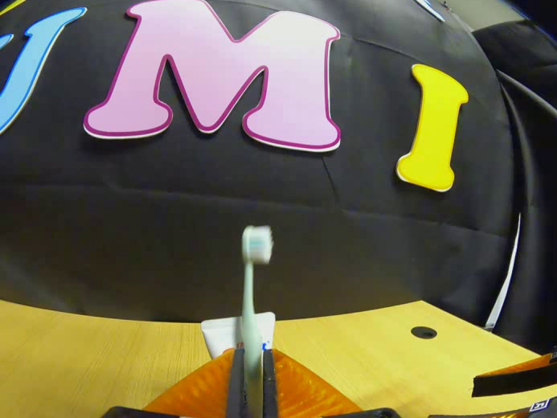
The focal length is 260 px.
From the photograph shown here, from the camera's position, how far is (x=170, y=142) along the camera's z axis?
1.035 feet

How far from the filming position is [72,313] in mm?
313

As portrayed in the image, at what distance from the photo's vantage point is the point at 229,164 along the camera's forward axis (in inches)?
13.77

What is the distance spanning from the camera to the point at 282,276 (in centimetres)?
40.2

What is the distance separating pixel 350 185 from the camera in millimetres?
411

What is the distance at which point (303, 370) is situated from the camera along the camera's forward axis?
10.1 centimetres

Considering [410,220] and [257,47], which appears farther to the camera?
[410,220]

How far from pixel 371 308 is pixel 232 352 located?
448 mm

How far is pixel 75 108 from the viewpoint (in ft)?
0.816

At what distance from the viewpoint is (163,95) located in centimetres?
29.6

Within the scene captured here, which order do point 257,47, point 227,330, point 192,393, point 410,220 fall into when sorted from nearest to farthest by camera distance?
point 192,393 < point 227,330 < point 257,47 < point 410,220

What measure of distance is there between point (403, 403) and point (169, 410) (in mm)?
325

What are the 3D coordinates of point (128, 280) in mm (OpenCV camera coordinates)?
(-233, 121, 336)

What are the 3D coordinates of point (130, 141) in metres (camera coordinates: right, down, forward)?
(-0.193, -0.109, 0.294)

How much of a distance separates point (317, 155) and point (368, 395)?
0.396 metres

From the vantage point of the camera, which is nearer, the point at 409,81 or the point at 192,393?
the point at 192,393

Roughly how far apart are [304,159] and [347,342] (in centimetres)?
34.2

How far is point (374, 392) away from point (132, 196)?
0.452 m

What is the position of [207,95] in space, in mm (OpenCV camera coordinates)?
(-92, -182, 317)

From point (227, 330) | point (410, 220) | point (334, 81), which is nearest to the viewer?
point (227, 330)

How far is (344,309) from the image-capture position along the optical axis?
0.456 metres

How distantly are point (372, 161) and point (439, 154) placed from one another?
0.182 metres

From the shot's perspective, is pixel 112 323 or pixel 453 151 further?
pixel 453 151
